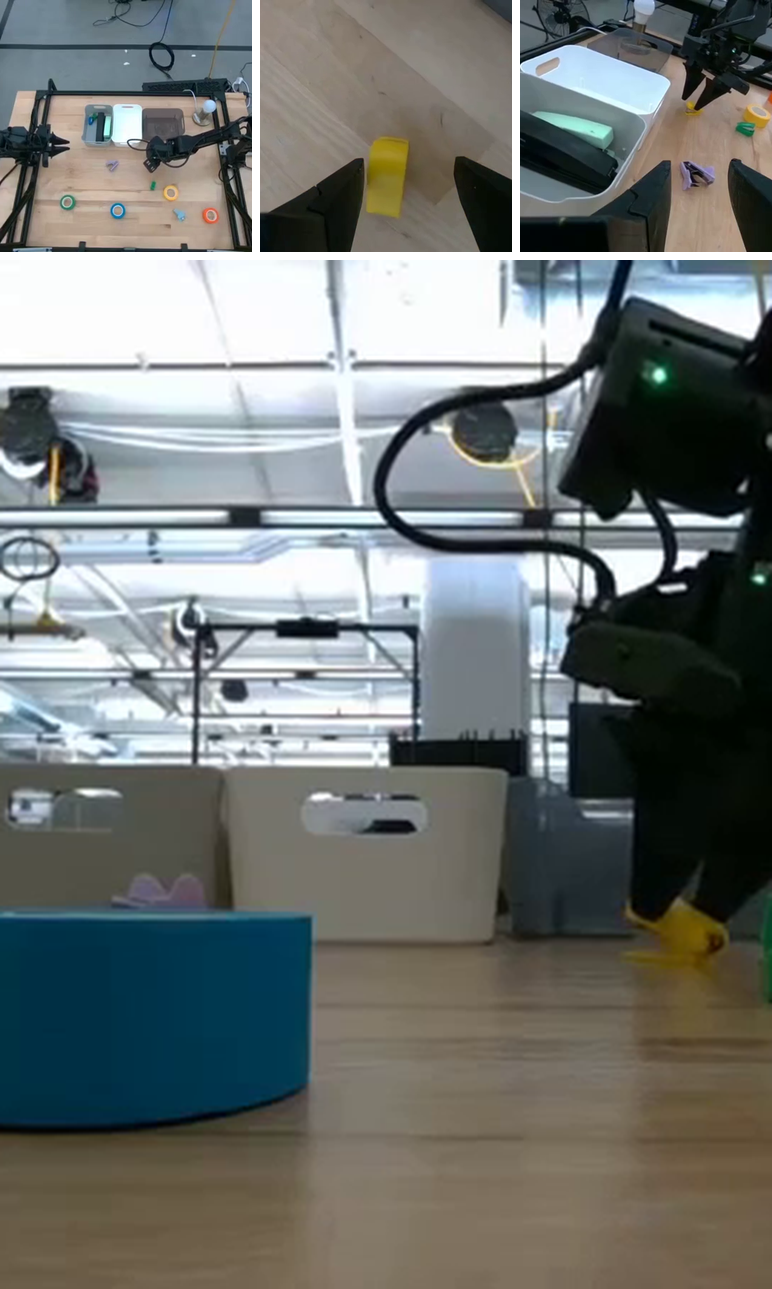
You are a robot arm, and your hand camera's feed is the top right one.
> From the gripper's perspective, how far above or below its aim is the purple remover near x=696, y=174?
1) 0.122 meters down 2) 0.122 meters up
1
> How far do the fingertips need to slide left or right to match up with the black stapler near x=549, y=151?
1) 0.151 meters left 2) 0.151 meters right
1
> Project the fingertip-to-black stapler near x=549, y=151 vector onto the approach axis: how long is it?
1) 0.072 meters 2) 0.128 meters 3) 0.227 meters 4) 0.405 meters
2
